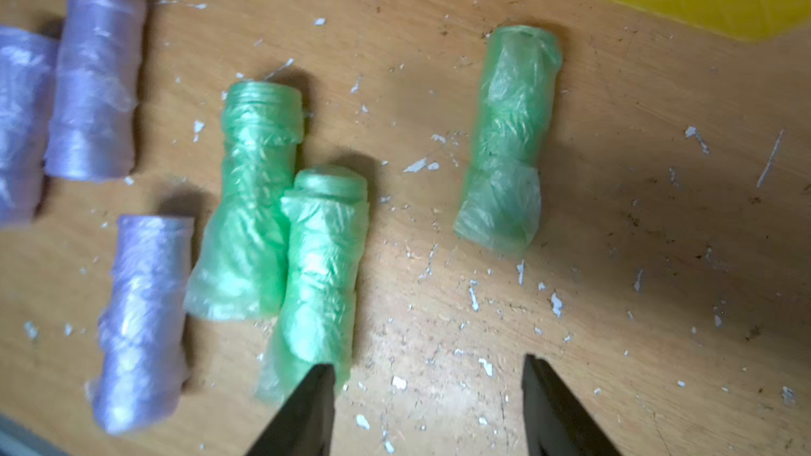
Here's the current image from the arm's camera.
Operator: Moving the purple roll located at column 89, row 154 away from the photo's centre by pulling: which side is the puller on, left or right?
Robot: Left.
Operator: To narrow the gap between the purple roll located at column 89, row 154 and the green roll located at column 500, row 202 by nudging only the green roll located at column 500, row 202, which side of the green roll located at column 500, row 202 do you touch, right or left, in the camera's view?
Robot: Right.
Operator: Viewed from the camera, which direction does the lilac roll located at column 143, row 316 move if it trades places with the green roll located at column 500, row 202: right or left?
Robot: Right.
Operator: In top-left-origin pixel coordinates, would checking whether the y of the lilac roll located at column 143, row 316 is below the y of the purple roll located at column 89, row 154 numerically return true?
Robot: No.
